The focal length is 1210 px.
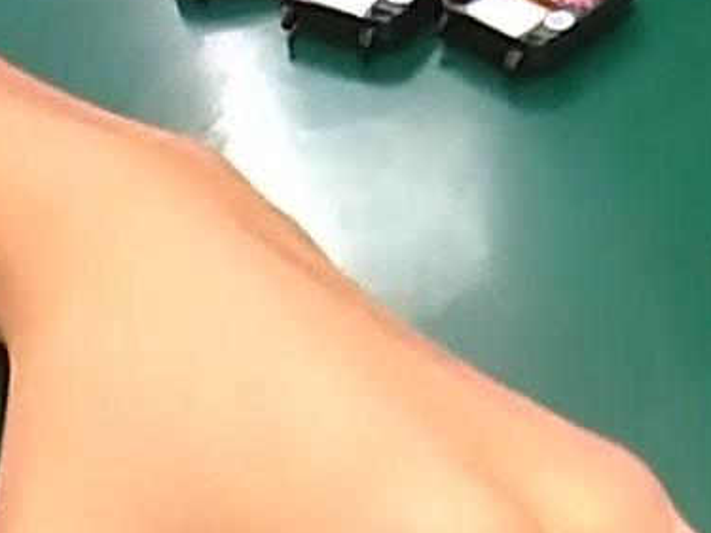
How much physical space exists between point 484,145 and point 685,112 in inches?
1.85

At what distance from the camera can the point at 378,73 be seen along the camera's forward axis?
0.295 m

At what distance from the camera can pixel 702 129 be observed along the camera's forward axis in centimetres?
26.9

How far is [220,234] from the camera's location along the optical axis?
0.191m

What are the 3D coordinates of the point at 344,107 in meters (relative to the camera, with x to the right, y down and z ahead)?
(-0.002, -0.038, 0.297)

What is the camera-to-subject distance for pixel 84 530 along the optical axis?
154mm

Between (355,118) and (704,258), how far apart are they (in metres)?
0.094

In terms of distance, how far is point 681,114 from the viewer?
273 mm

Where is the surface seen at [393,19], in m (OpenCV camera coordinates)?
(0.009, -0.059, 0.296)

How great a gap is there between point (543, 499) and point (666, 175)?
14.0 cm

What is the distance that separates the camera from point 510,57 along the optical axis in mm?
284

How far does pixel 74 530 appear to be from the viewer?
0.154 m

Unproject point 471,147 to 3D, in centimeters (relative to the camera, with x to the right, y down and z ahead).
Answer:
(2.7, -2.8, 28.7)

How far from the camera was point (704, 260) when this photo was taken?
24.7 centimetres

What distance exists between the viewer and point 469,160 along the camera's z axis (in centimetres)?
28.6
